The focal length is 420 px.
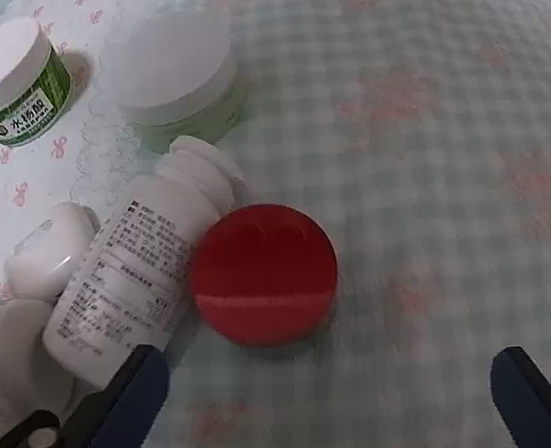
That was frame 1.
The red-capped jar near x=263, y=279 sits 14.1 cm from the camera.
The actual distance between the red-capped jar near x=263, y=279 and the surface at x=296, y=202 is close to 6.0 cm.
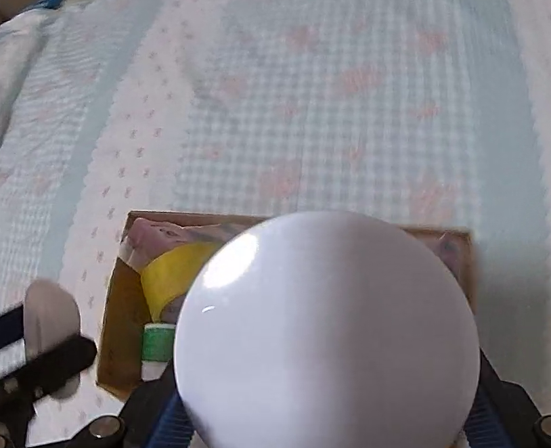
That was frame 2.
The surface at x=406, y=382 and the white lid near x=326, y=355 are 1.6 cm apart.
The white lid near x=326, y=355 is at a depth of 7.2 cm.
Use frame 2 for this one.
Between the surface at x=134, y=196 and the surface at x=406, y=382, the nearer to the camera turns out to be the surface at x=406, y=382.
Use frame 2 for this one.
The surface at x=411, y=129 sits 40.6 cm from the camera.
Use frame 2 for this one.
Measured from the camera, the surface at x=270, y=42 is 51.4 cm away.
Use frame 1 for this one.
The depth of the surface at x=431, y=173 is 19.1 cm.
